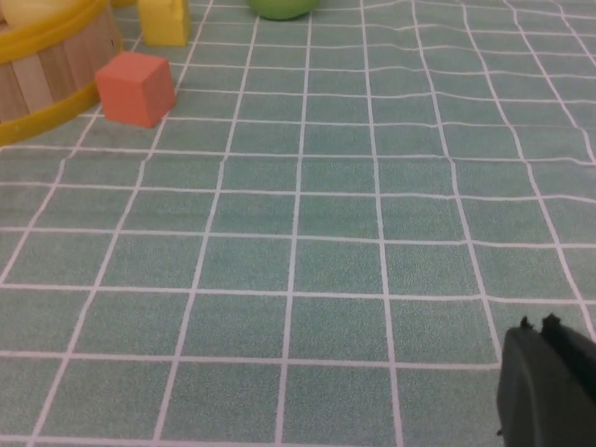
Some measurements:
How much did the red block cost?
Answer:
Can't tell from a photo.
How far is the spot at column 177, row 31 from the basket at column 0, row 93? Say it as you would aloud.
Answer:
one hundred seventy-two millimetres
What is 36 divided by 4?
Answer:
36 divided by 4 is 9.
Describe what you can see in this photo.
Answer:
A green surface with a grid of pale lines fills most of the view. Near the top left are a red block, a yellow block and part of a round, wood-coloured container with yellow edges, and part of a green object shows at the top. A dark gripper part pokes in at the lower right.
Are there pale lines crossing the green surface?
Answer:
Yes, they form a grid.
